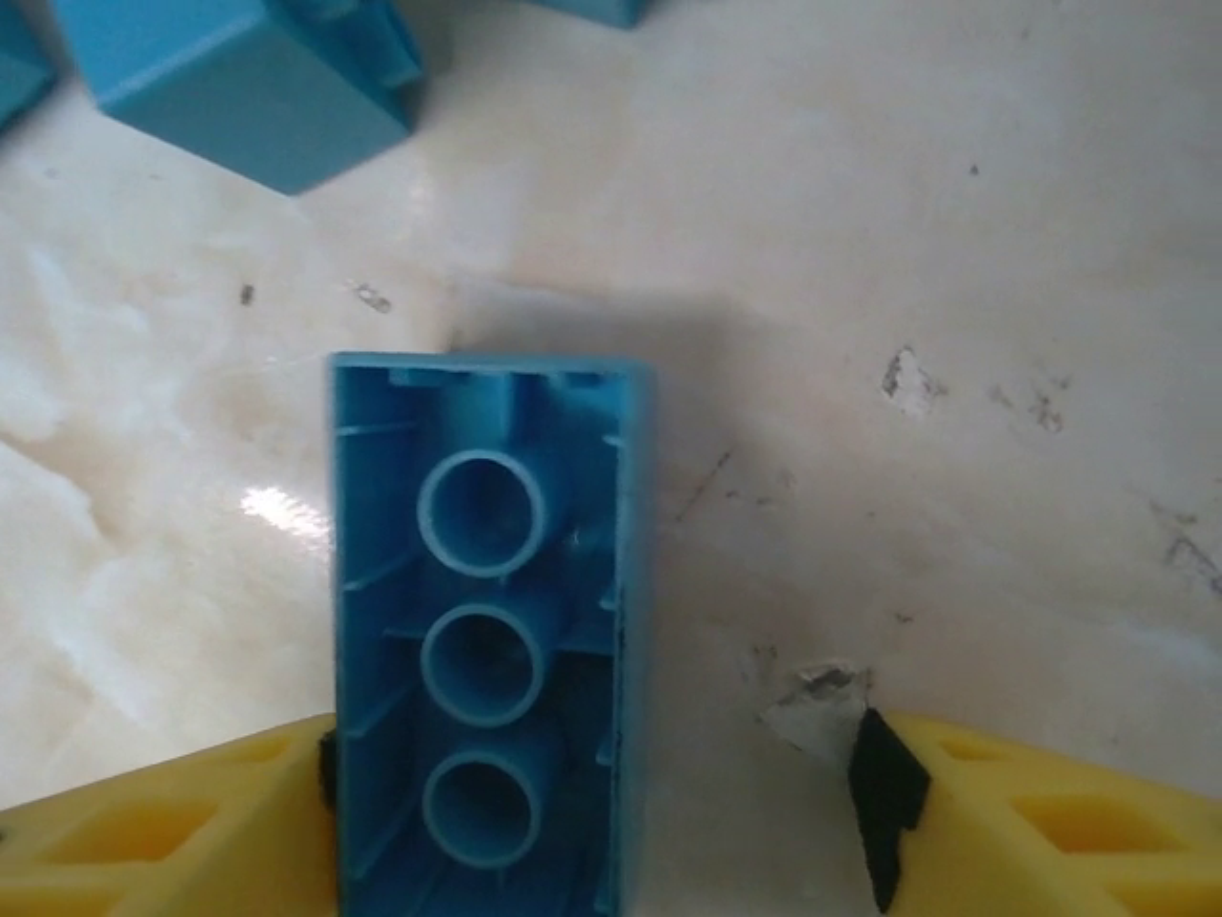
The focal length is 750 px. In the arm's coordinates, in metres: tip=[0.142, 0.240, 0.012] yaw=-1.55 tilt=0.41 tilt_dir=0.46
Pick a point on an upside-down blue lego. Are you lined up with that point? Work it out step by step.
Upside-down blue lego: at (489, 648)
Spot straight below the gripper: (616, 750)
Error right in the image ≈ -0.015 m
Error up in the image ≈ 0.014 m
Image right, in the arm's axes = (cos(yaw), sin(yaw)) = (cos(-1.55), sin(-1.55)) = (0.021, -1.000)
Image up, in the arm's axes = (-sin(yaw), cos(yaw)) = (1.000, 0.021)
Move = error right × image right + error up × image up = -0.015 × (0.021, -1.000) + 0.014 × (1.000, 0.021) = (0.014, 0.015) m
Target = tip + move = (0.142, 0.240) + (0.014, 0.015) = (0.156, 0.255) m
Length of the move = √(0.014² + 0.015²) = 0.021 m
Lined up (within 0.02 m)? 0.021 ≥ 0.02, so no
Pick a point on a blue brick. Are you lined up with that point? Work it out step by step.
Blue brick: at (249, 77)
Spot straight below the gripper: (616, 750)
Error right in the image ≈ -0.032 m
Error up in the image ≈ 0.075 m
Image right, in the arm's axes = (cos(yaw), sin(yaw)) = (cos(-1.55), sin(-1.55)) = (0.021, -1.000)
Image up, in the arm's axes = (-sin(yaw), cos(yaw)) = (1.000, 0.021)
Move = error right × image right + error up × image up = -0.032 × (0.021, -1.000) + 0.075 × (1.000, 0.021) = (0.074, 0.034) m
Target = tip + move = (0.142, 0.240) + (0.074, 0.034) = (0.216, 0.274) m
Length of the move = √(0.074² + 0.034²) = 0.081 m
Lined up (within 0.02 m)? 0.081 ≥ 0.02, so no
